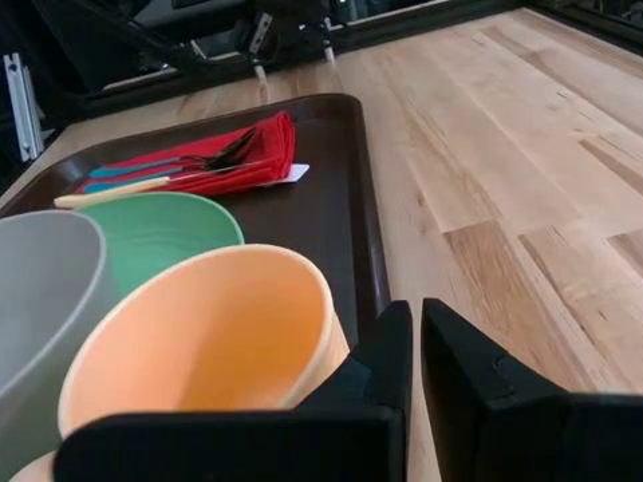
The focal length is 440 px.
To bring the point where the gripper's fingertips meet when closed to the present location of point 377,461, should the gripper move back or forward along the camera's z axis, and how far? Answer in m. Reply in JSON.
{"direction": "back", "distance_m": 0.073}

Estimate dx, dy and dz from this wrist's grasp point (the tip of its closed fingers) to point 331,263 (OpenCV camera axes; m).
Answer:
(-0.015, -0.004, 0.185)

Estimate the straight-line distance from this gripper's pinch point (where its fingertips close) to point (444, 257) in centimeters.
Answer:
17.5

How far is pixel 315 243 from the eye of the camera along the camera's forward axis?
1.032ft

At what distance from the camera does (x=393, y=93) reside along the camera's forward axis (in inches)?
19.66

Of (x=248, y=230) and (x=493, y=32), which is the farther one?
(x=493, y=32)

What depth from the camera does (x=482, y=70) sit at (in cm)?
48.6

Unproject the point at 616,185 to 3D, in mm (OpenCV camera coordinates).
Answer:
(205, -39, 279)

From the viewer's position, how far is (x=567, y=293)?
225 millimetres

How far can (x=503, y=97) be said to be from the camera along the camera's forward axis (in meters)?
0.42

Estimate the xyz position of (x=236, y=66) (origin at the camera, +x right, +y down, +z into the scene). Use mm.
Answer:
(-127, -266, 675)

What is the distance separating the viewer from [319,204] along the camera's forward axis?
352 mm

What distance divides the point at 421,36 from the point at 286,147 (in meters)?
0.36

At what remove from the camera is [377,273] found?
0.27 m

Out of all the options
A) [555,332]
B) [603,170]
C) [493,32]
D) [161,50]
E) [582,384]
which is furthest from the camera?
[161,50]

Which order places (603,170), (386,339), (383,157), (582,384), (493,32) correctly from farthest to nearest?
(493,32) > (383,157) > (603,170) > (582,384) > (386,339)

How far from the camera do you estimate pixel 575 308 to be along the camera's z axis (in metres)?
0.22

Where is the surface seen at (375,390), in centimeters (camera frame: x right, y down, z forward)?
(0.8, 2.1, 6.0)

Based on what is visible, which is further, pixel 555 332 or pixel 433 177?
pixel 433 177

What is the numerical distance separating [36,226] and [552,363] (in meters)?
0.31

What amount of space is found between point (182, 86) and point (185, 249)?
1.481 feet

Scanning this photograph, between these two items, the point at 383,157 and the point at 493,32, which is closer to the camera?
the point at 383,157

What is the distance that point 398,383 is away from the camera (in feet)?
0.20

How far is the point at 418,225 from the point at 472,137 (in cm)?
12.9

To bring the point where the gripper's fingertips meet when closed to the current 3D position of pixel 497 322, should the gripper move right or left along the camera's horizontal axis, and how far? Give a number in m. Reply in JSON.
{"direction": "right", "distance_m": 0.072}

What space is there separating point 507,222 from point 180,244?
23.3cm

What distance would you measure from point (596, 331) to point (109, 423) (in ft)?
0.76
